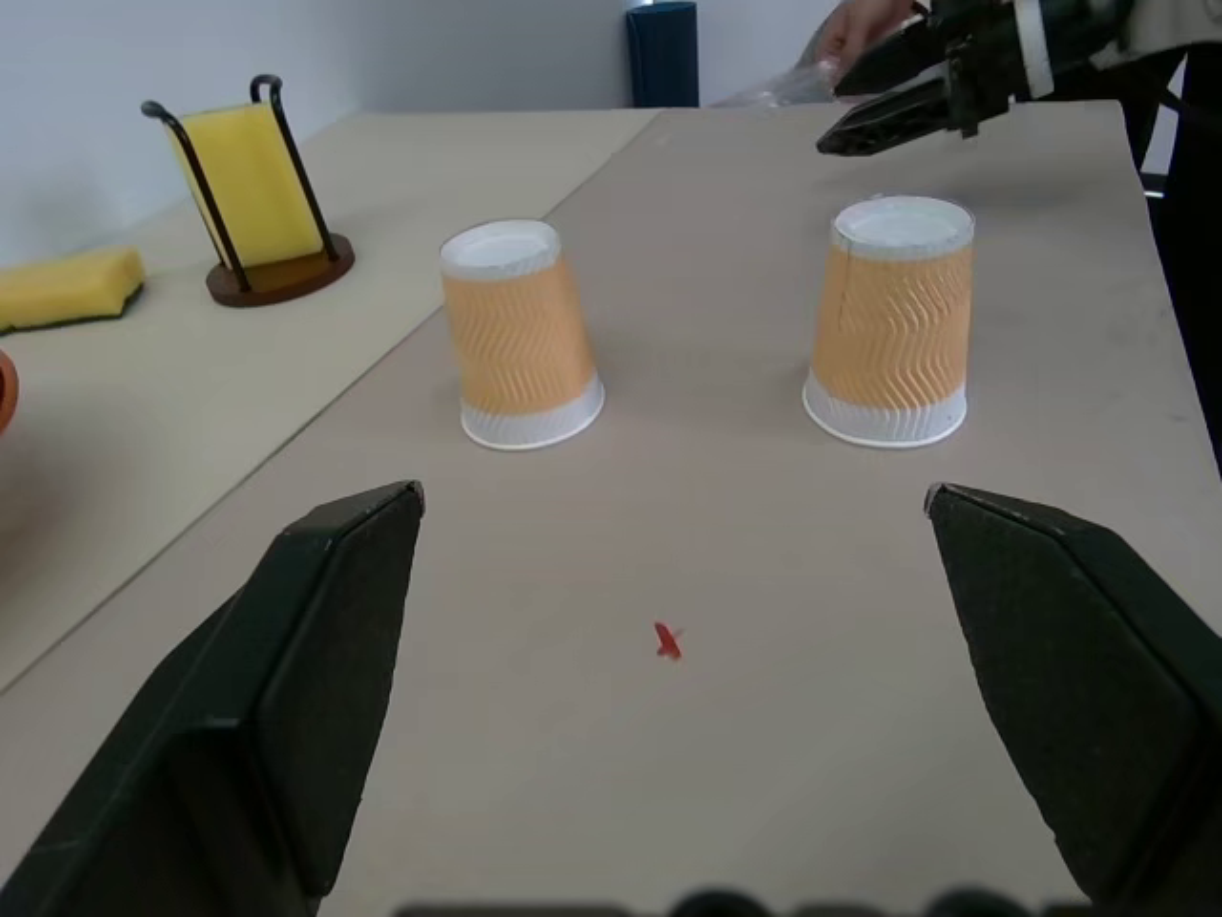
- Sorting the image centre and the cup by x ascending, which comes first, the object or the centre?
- The centre
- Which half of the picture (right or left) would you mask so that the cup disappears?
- Right
